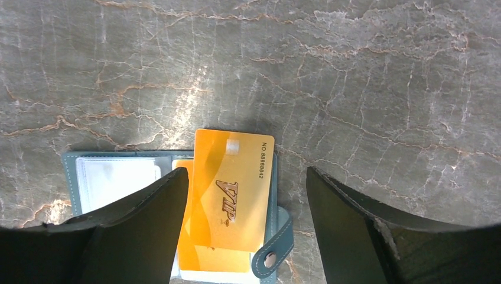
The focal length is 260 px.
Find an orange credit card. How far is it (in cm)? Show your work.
Pixel: (234, 154)
Endpoints: (224, 248), (235, 132)
Span in the image = sqrt((235 - 224)**2 + (248 - 132)**2) = 117 px
Real span ~ 8.4 cm
Distance from the camera = focal length * real span / span in the image = 260 * 8.4 / 117 = 18.7 cm
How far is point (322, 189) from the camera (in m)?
0.118
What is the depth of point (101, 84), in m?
0.181
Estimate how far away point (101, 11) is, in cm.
17.1
